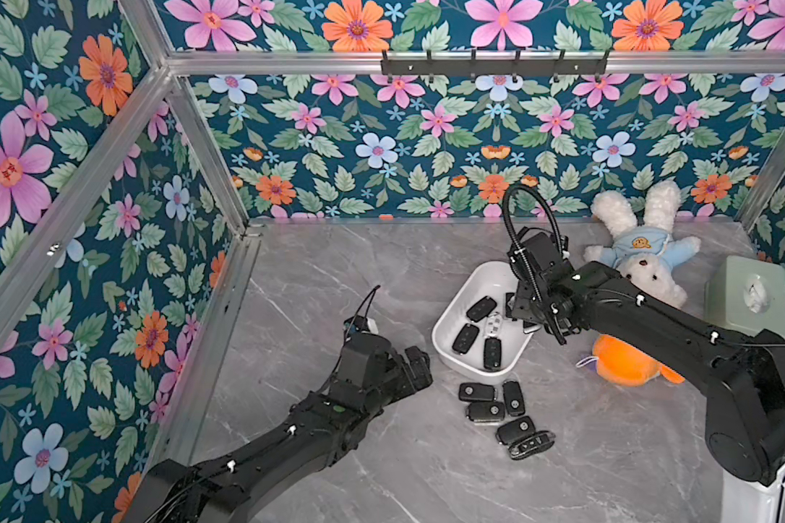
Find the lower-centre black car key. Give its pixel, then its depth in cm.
(522, 428), 90.4 cm
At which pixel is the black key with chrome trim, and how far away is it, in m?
(536, 442), 0.883 m
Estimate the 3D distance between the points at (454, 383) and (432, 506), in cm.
21.4
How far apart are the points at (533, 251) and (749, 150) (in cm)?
68.9
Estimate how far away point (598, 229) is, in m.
1.199
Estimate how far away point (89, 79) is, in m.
0.792
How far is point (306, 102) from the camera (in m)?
1.027
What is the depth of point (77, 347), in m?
0.778
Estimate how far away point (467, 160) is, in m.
1.136
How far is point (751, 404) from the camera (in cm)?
49.8
